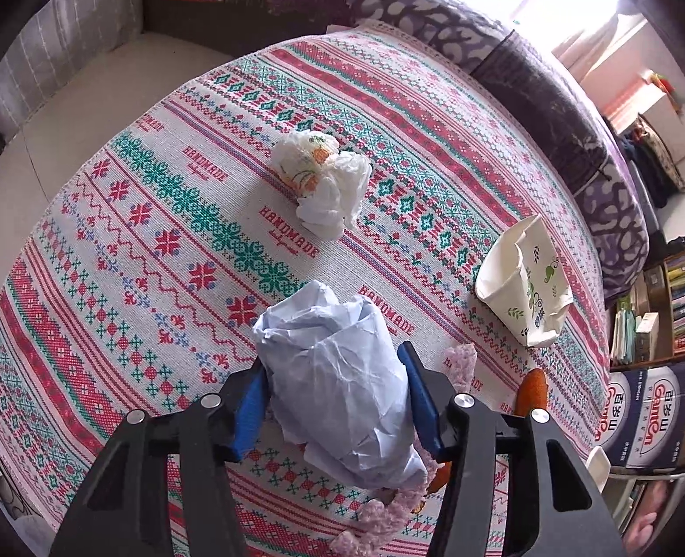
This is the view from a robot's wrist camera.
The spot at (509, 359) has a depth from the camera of 0.168 metres.
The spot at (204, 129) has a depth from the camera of 0.141 metres.
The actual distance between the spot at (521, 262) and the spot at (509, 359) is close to 0.076 metres.
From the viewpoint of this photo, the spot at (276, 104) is 0.163 metres away.
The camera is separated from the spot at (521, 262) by 0.141 metres.
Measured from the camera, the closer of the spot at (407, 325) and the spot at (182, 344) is the spot at (182, 344).
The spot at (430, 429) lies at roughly 0.070 metres from the camera.
